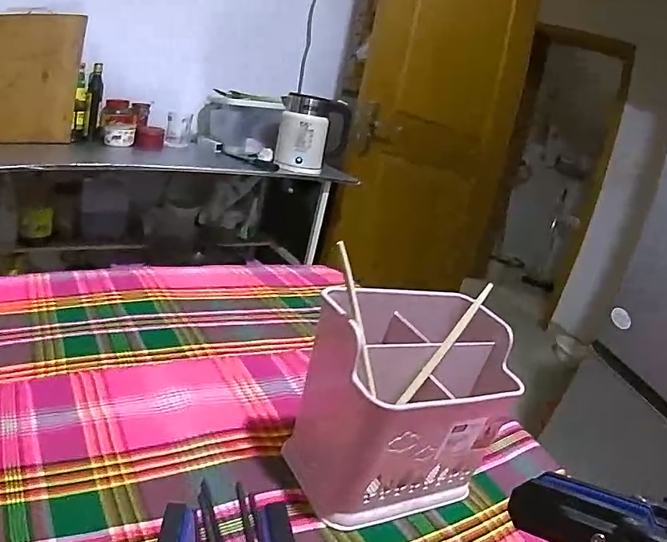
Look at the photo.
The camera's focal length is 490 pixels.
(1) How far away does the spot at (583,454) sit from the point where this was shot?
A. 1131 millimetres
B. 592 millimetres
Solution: A. 1131 millimetres
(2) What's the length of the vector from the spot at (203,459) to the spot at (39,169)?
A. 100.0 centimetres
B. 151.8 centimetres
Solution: A. 100.0 centimetres
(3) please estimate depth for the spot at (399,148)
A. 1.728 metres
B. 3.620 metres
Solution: A. 1.728 metres
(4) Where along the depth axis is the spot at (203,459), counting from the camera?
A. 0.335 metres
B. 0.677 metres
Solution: A. 0.335 metres
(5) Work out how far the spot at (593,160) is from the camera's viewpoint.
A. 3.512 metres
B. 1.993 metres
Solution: A. 3.512 metres
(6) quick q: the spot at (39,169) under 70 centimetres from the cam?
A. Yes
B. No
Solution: B. No
